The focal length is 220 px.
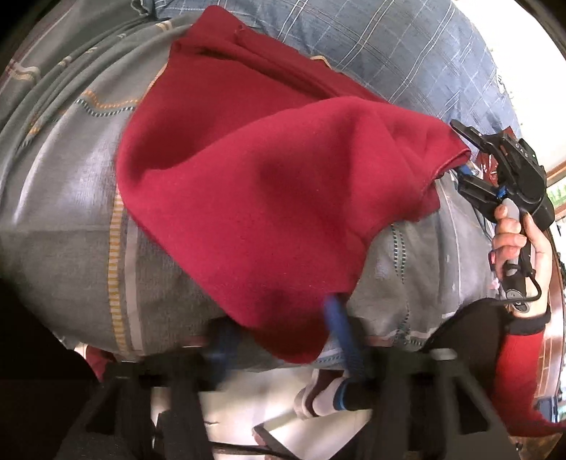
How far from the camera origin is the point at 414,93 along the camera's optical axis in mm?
349

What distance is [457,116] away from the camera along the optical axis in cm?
37.3

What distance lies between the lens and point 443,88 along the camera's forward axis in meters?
0.328

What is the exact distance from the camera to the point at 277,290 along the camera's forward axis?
9.5cm

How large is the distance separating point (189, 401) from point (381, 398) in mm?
52

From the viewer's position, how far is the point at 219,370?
6.7 cm

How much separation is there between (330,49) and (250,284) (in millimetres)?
412

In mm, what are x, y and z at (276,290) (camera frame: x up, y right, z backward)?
(-26, -3, -95)

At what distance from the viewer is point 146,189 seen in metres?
0.083

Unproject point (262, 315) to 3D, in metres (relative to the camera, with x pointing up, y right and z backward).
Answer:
(-0.037, -0.009, -0.092)

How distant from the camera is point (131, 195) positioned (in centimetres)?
8.2

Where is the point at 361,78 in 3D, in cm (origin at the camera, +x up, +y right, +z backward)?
(29.1, 14.8, -33.9)

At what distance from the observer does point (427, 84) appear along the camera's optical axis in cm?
33.1

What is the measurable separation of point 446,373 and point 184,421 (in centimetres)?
7.8

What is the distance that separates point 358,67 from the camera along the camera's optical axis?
12.67 inches
